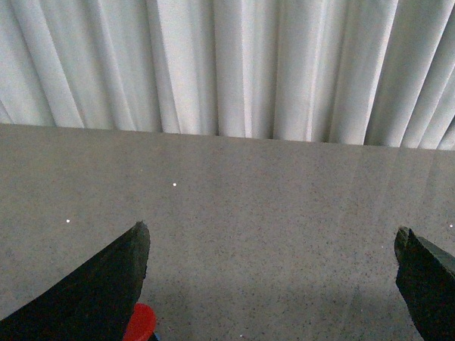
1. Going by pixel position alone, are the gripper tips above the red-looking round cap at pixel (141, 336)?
Yes.
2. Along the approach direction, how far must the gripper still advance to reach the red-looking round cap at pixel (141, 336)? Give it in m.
About 0.064 meters along the axis.
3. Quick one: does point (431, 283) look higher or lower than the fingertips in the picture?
Point (431, 283) is lower in the picture.
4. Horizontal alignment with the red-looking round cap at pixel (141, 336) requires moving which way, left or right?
Confirmed: left.
